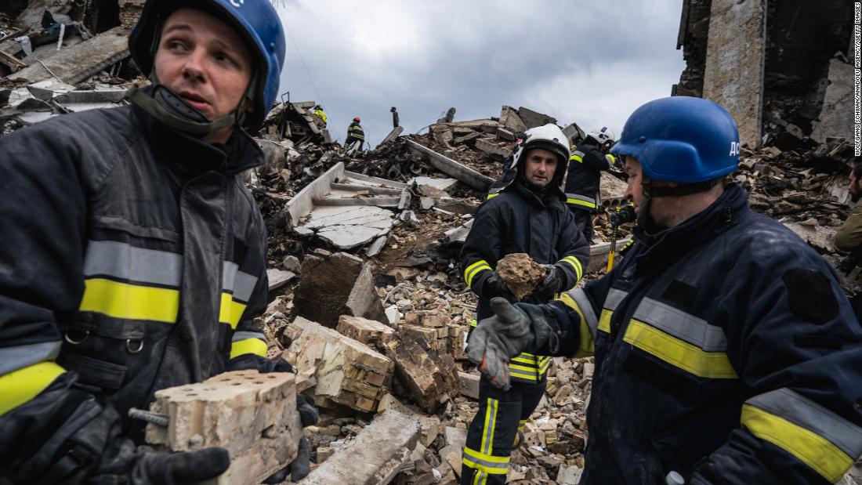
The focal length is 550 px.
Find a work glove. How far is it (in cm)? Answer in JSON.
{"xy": [507, 338], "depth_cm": 140.5}
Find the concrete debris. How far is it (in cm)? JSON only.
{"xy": [338, 366], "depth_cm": 216.4}
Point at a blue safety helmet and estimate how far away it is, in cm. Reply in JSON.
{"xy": [681, 140], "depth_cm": 125.8}
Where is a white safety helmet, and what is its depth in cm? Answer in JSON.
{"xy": [544, 142], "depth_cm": 214.8}
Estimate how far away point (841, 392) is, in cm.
95.6
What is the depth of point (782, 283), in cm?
102.3
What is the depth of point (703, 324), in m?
1.105
